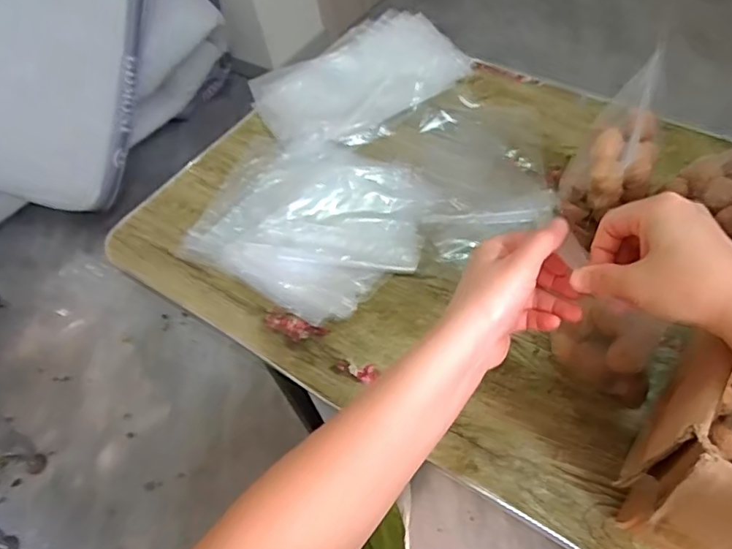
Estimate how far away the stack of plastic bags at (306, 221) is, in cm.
67.1
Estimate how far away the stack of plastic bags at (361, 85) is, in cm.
77.8
